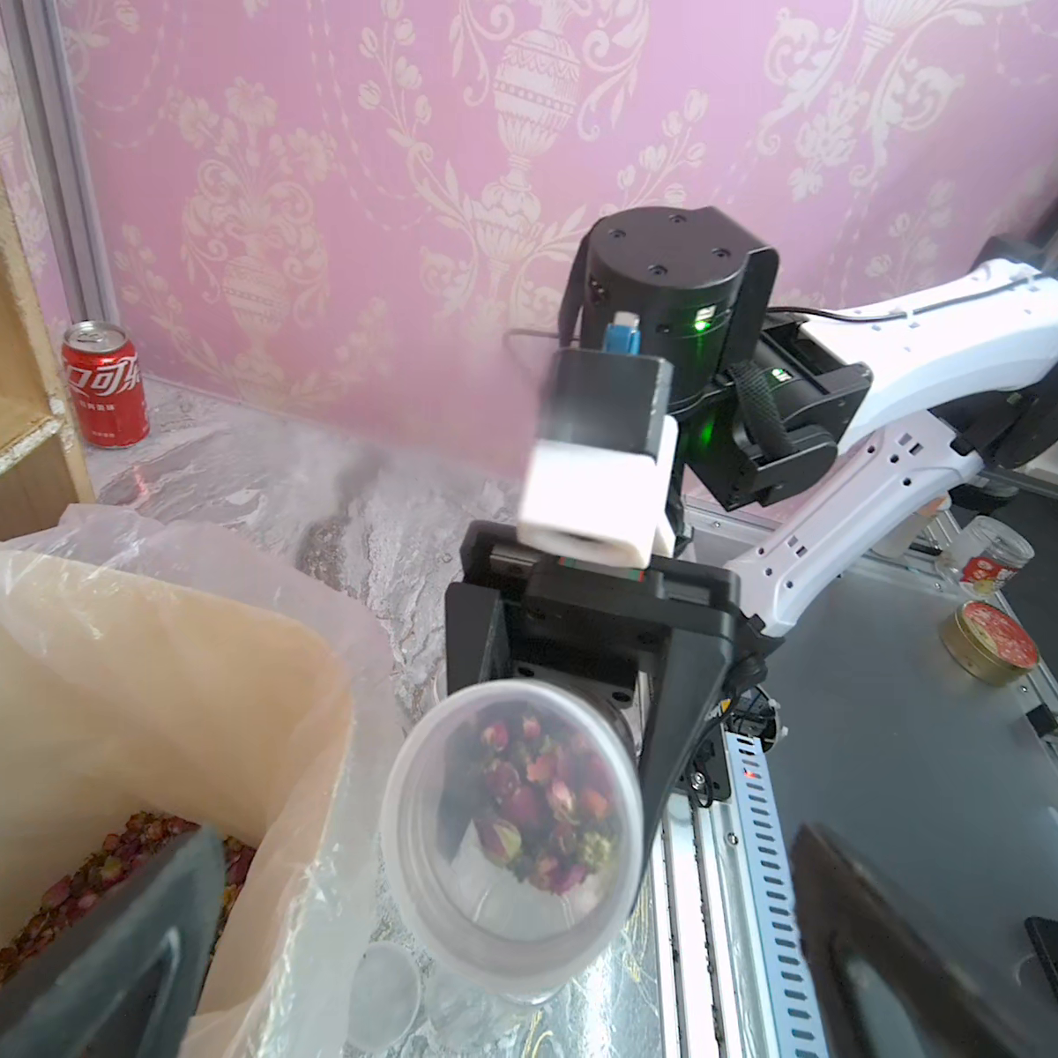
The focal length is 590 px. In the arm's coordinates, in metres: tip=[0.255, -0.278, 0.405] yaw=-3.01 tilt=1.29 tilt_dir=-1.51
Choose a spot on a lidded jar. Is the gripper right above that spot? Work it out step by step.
Lidded jar: at (510, 815)
Going straight down, the gripper lands at: (462, 926)
Gap right in the image ≈ 0.007 m
Gap up in the image ≈ 0.017 m
Image right, in the arm's axes = (cos(yaw), sin(yaw)) = (cos(-3.01), sin(-3.01)) = (-0.991, -0.131)
Image up, in the arm's axes = (-sin(yaw), cos(yaw)) = (0.131, -0.991)
Move = gap right * image right + gap up * image up = 0.007 * (-0.991, -0.131) + 0.017 * (0.131, -0.991) = (-0.005, -0.018) m
New position = tip + move = (0.255, -0.278) + (-0.005, -0.018) = (0.250, -0.296) m
Distance to move = sqrt((-0.005)^2 + (-0.018)^2) = 0.019 m
Lined up (within 0.02 m)? 0.019 < 0.02, so yes
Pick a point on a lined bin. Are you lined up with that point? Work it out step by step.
Lined bin: at (309, 659)
Going straight down, the gripper lands at: (462, 926)
Gap right in the image ≈ -0.056 m
Gap up in the image ≈ 0.117 m
Image right, in the arm's axes = (cos(yaw), sin(yaw)) = (cos(-3.01), sin(-3.01)) = (-0.991, -0.131)
Image up, in the arm's axes = (-sin(yaw), cos(yaw)) = (0.131, -0.991)
Move = gap right * image right + gap up * image up = -0.056 * (-0.991, -0.131) + 0.117 * (0.131, -0.991) = (0.071, -0.109) m
New position = tip + move = (0.255, -0.278) + (0.071, -0.109) = (0.326, -0.387) m
Distance to move = sqrt(0.071^2 + (-0.109)^2) = 0.130 m
Lined up (within 0.02 m)? 0.130 >= 0.02, so no
